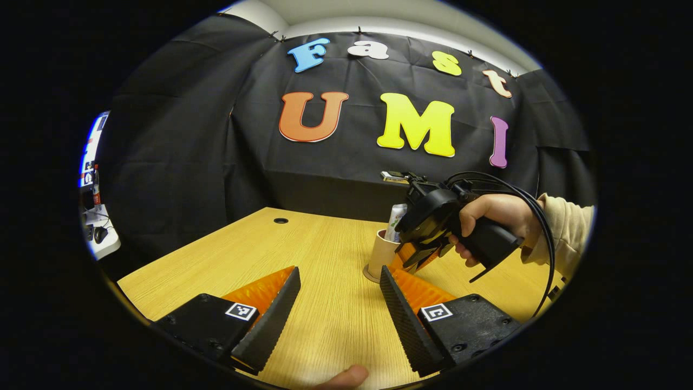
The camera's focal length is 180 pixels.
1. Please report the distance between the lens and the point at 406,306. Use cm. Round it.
8 centimeters
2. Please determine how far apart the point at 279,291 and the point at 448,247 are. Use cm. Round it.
25 centimeters
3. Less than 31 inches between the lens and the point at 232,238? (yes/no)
yes
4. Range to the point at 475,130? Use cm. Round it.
60 centimeters
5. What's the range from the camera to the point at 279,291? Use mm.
102 millimeters
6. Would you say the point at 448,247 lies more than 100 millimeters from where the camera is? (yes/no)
yes
